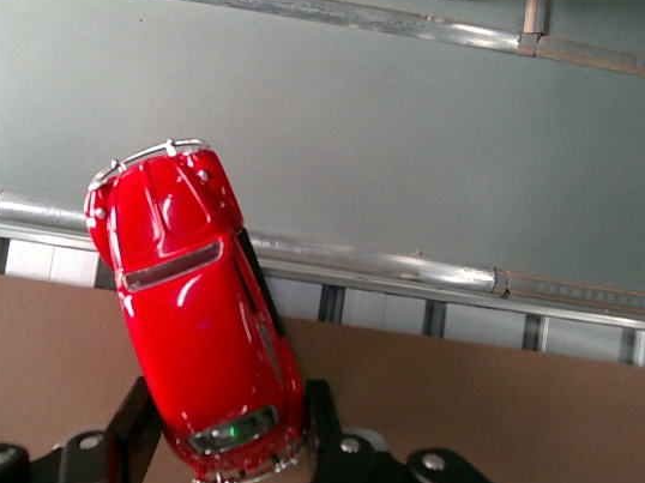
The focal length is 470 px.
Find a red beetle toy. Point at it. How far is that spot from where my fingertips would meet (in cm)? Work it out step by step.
Where the fingertips would meet: pixel (235, 403), depth ~ 16.4 cm
Red beetle toy: pixel (164, 221), depth ~ 13.1 cm
Forward = object depth - fingertip depth = 13.1 - 16.4 = -3.3 cm
Right of the fingertips ~ -1.8 cm
Down from the fingertips ~ -6.4 cm
Distance = sqrt(forward**2 + right**2 + down**2) = sqrt((-3.3)**2 + (-1.8)**2 + (-6.4)**2) = 7.4 cm
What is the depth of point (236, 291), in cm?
12.9
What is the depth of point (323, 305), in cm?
17.1
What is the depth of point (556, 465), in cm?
17.3
